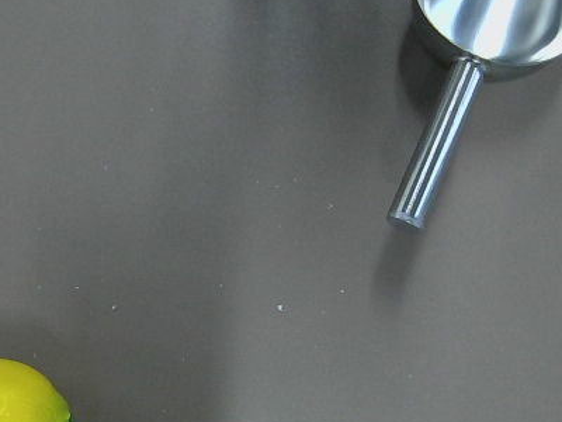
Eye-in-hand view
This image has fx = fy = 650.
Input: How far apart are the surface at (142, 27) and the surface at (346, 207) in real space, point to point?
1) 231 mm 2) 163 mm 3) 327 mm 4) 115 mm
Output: 2) 163 mm
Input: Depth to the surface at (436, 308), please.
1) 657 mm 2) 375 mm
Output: 2) 375 mm
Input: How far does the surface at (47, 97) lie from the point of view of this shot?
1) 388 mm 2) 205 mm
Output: 1) 388 mm
